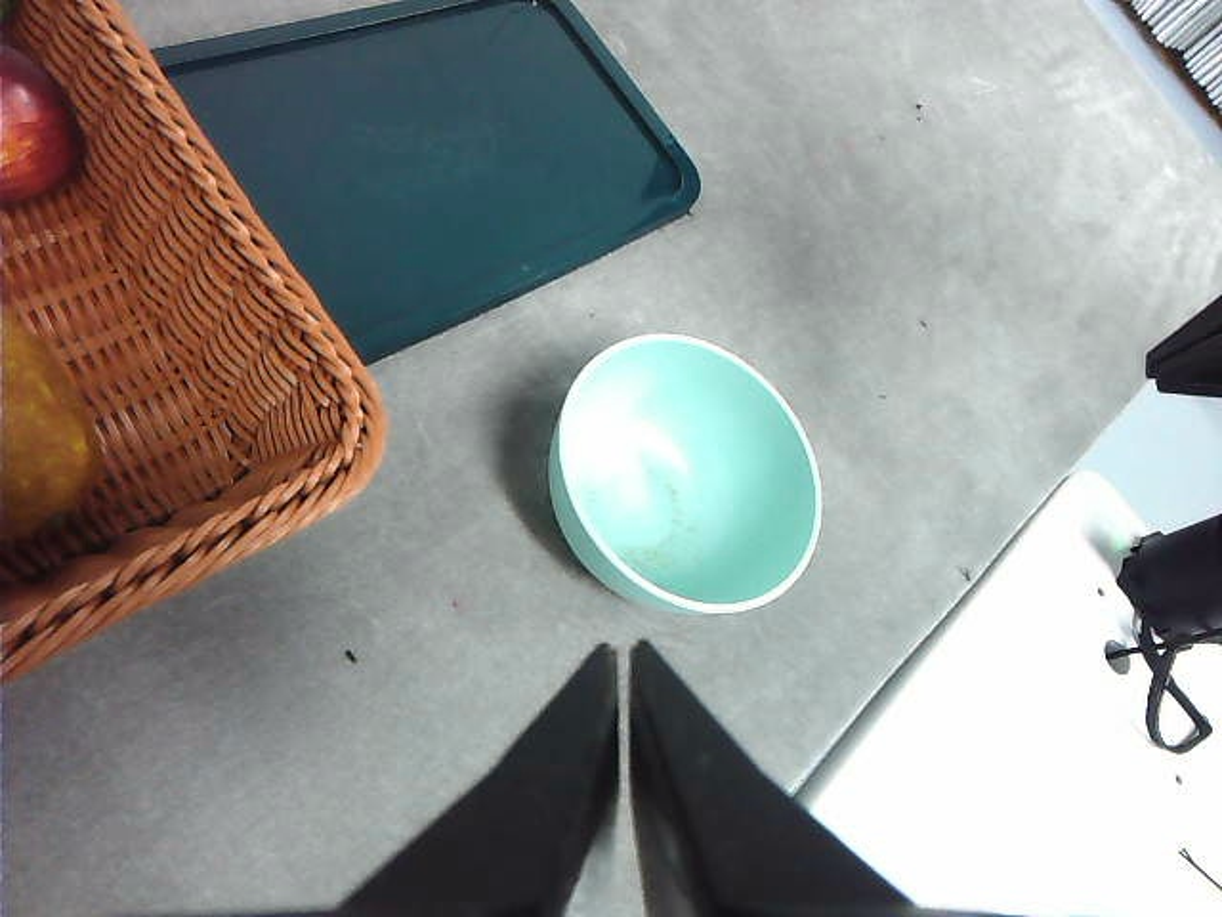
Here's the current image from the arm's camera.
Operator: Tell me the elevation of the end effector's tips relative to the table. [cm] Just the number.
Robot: 22
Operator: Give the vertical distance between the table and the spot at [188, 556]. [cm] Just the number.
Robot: 6
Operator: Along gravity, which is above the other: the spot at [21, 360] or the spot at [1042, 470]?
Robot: spot at [21, 360]
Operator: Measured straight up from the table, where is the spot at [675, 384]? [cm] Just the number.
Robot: 2
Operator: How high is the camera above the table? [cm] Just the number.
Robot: 33
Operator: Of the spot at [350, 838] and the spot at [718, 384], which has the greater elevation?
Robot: spot at [718, 384]
